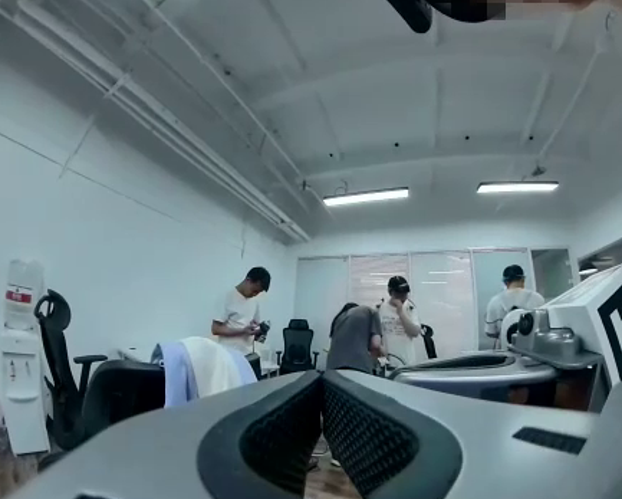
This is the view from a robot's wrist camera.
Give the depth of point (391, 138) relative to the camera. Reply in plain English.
The distance from the camera to point (391, 138) is 2.88 m.

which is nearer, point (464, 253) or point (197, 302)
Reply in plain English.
Of point (464, 253) and point (197, 302), nearest the camera position is point (197, 302).

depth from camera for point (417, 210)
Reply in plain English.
In this image, the depth of point (417, 210) is roughly 3.71 m.

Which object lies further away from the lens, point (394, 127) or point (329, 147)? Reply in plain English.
Comparing point (329, 147) and point (394, 127), the more distant object is point (329, 147).

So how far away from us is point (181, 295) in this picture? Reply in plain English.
In this image, the depth of point (181, 295) is roughly 2.19 m.

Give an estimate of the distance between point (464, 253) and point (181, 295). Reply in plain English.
The distance from point (464, 253) to point (181, 295) is 4.18 m.

